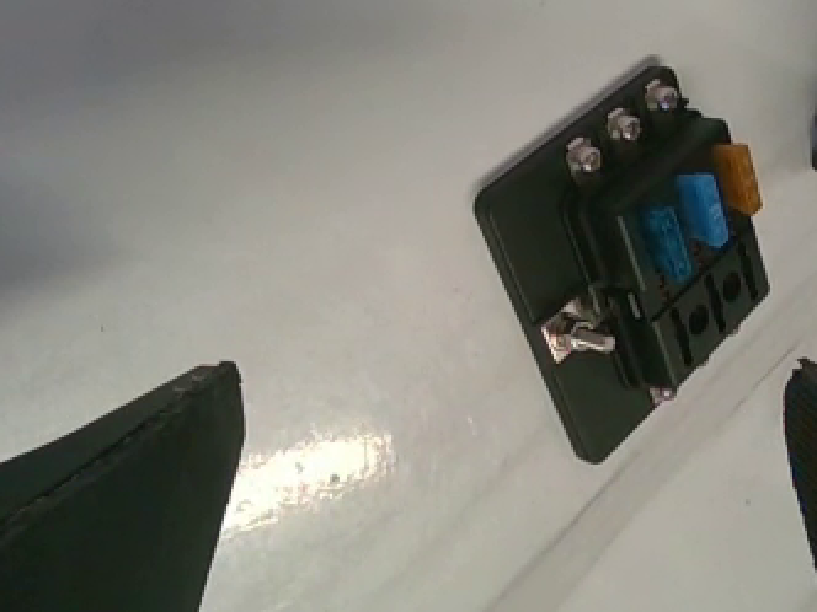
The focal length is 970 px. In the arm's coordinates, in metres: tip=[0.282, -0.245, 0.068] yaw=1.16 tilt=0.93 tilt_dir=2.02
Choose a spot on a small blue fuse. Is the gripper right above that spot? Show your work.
Small blue fuse: pixel (700, 192)
Going straight down, the gripper lands at: (281, 298)
Offset right in the picture ≈ 0.095 m
Offset up in the picture ≈ 0.014 m
Picture right, in the arm's axes = (cos(yaw), sin(yaw)) = (cos(1.16), sin(1.16)) = (0.399, 0.917)
Picture up, in the arm's axes = (-sin(yaw), cos(yaw)) = (-0.917, 0.399)
Move = offset right × picture right + offset up × picture up = 0.095 × (0.399, 0.917) + 0.014 × (-0.917, 0.399) = (0.025, 0.093) m
New position = tip + move = (0.282, -0.245) + (0.025, 0.093) = (0.307, -0.152) m
Length of the move = √(0.025² + 0.093²) = 0.096 m
Lined up (within 0.02 m)? 0.096 ≥ 0.02, so no
